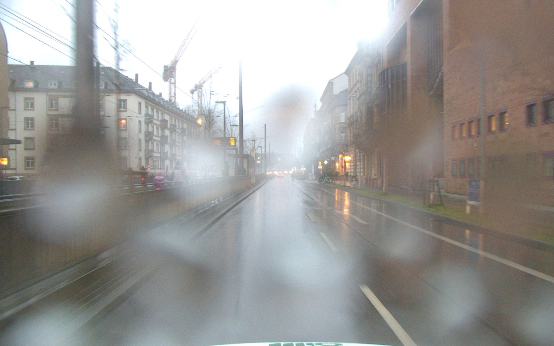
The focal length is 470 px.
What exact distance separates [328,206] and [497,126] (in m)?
50.2

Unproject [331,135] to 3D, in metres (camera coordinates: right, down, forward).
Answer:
(7.55, -4.99, 70.86)

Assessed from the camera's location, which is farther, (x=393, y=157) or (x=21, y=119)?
(x=21, y=119)

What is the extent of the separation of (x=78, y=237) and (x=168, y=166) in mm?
10410

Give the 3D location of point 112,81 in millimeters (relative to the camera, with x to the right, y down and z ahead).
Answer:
(-3429, -1717, 9473)

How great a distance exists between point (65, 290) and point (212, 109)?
54.9 feet

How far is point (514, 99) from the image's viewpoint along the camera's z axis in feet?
65.2

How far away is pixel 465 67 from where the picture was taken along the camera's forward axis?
25099mm

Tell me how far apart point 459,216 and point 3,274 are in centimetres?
1541

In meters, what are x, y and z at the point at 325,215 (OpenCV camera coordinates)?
(6.66, 6.61, 70.99)

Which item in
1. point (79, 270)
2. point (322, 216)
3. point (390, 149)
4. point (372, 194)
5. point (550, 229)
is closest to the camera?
point (79, 270)

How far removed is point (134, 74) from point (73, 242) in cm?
492

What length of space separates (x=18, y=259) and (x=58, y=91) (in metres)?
83.4

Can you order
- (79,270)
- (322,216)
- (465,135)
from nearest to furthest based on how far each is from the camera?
(79,270), (465,135), (322,216)

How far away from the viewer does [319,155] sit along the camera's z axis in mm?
72772

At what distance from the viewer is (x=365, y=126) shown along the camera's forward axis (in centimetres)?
4971

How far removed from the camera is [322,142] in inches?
2797

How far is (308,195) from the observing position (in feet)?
234

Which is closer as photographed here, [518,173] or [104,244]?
[104,244]

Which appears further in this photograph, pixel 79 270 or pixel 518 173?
pixel 518 173

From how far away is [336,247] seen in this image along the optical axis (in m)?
9.84

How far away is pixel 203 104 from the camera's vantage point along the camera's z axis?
21.2 meters

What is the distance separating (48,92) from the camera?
257ft
